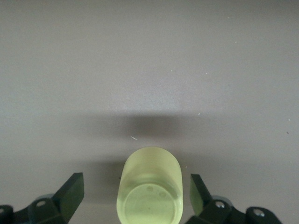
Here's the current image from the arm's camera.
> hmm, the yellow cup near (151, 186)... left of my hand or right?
For the yellow cup near (151, 186), it's right.
